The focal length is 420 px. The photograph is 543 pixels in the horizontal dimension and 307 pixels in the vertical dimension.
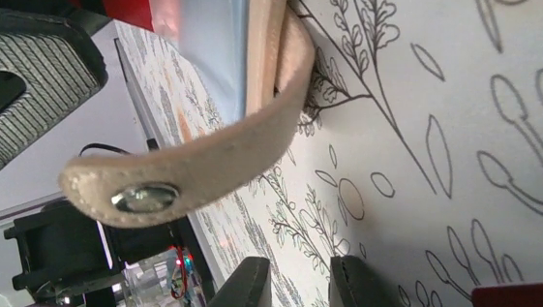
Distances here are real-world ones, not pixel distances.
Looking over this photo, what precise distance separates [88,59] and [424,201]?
0.07 metres

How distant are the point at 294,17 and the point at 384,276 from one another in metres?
0.05

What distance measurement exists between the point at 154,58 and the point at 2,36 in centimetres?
21.9

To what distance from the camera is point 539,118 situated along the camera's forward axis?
1.55 inches

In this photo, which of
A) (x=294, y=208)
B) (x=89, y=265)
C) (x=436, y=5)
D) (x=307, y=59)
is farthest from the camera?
(x=89, y=265)

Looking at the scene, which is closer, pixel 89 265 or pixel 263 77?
pixel 263 77

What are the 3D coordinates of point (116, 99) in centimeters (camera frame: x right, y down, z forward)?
(-25.7, -9.1, 70.5)

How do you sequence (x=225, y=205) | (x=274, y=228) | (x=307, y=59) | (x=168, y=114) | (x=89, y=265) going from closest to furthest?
(x=307, y=59), (x=274, y=228), (x=225, y=205), (x=168, y=114), (x=89, y=265)

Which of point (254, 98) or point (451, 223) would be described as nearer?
point (451, 223)

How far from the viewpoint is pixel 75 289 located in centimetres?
39.9

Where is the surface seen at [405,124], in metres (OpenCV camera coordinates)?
(0.020, -0.004, 0.060)

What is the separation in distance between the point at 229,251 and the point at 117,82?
0.51 meters

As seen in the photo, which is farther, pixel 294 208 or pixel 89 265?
pixel 89 265

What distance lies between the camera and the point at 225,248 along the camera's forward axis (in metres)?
0.28

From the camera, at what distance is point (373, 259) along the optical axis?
0.08 metres

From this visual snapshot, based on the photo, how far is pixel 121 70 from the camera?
671 mm

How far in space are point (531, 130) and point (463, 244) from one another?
22 mm

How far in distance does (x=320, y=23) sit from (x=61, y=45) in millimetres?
54

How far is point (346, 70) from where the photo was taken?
2.75 inches

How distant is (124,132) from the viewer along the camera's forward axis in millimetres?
755

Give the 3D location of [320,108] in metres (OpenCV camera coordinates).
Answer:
(0.010, -0.009, 0.083)

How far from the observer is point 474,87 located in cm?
4.6

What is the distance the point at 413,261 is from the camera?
0.230ft
